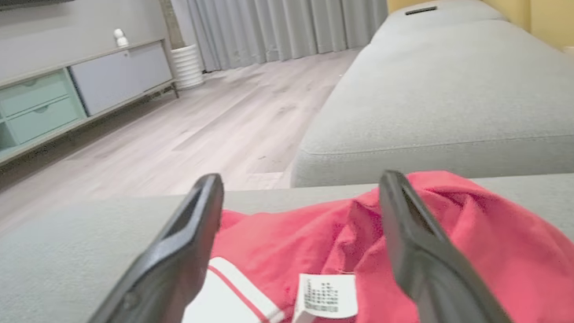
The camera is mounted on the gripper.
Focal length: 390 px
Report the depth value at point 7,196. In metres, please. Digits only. 1.826
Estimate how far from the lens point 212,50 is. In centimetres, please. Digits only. 409.7
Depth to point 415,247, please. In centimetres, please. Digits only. 7.9
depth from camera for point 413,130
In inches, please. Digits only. 23.8
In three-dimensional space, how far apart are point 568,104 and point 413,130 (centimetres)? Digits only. 22.4
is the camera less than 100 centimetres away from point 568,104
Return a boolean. True
